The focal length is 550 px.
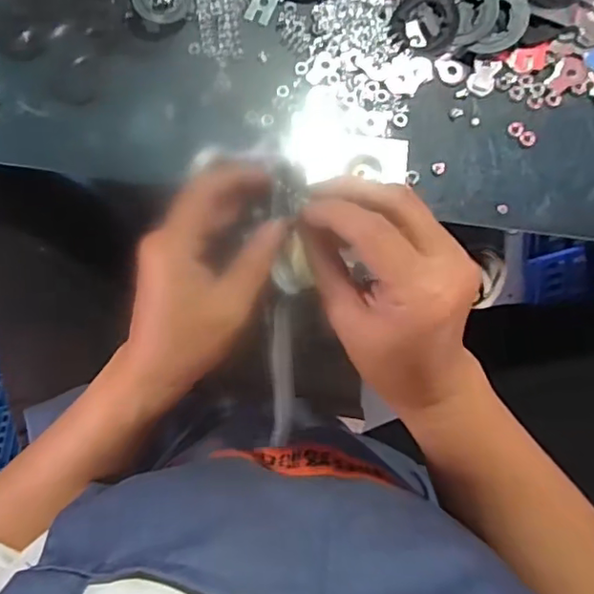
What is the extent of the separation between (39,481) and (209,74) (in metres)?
0.320

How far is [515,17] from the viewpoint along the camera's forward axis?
43.5 cm

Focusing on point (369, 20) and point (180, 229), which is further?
point (369, 20)

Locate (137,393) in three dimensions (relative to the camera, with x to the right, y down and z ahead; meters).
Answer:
(-0.089, 0.052, 0.293)

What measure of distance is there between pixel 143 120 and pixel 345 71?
0.532ft

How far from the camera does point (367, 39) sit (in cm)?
42.7

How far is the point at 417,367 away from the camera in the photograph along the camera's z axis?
0.292 metres

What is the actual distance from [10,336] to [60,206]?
0.437 feet

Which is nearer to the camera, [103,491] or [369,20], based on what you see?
[103,491]

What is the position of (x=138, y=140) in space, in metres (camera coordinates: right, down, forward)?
(-0.129, -0.127, 0.415)

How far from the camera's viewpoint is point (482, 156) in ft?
1.443

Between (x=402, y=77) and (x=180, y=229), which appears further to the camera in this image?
(x=402, y=77)

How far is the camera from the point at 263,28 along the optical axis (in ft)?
1.369

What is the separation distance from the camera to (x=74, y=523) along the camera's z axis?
27.1 centimetres

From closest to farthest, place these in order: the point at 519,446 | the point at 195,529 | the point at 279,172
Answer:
the point at 195,529 → the point at 279,172 → the point at 519,446

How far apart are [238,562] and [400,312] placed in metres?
0.134

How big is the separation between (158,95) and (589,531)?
1.311 ft

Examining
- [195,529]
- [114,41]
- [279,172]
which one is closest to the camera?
[195,529]

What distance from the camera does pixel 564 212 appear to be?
44.7 centimetres

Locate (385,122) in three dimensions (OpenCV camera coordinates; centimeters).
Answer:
(6.2, -13.6, 43.3)

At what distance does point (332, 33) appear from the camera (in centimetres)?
42.4

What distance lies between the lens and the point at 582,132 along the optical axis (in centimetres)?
45.2

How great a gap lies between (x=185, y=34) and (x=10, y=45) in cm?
14.6
